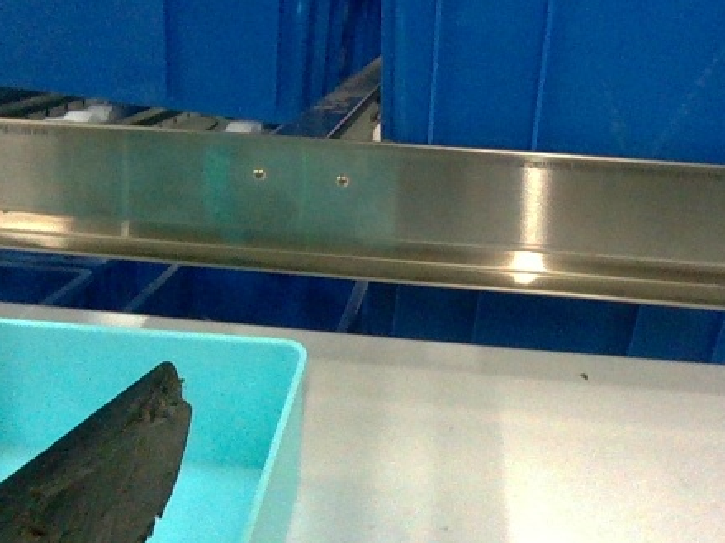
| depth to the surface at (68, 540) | 3.0 in |
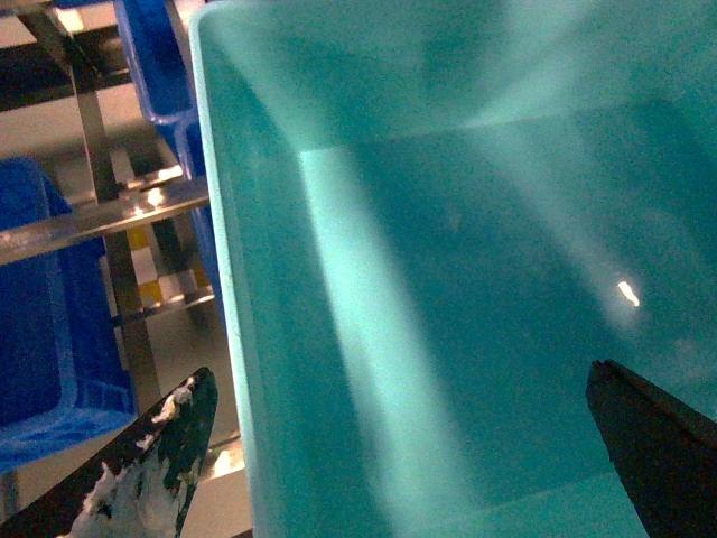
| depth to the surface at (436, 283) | 10.1 in |
